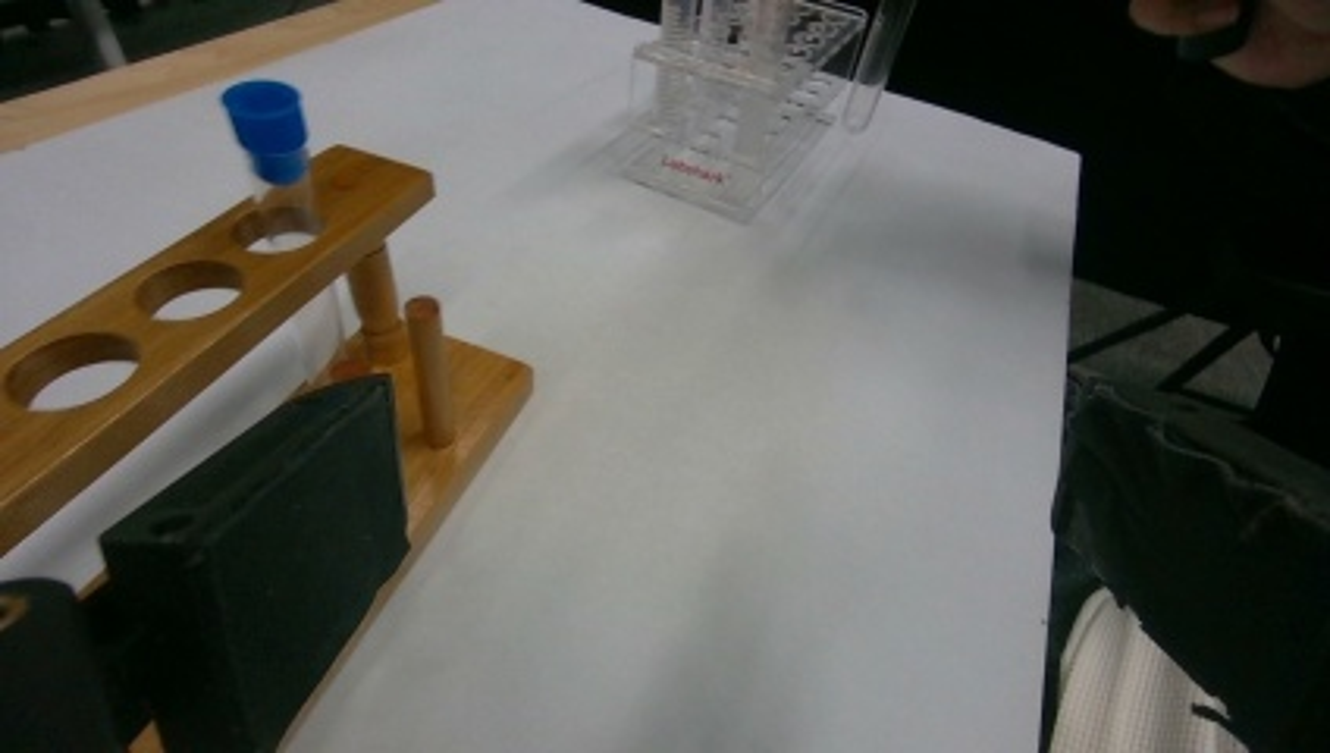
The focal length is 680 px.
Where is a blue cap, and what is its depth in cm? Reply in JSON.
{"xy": [261, 101], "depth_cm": 15.7}
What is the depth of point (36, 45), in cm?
163.0
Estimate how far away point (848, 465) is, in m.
0.258
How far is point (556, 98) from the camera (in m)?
0.448
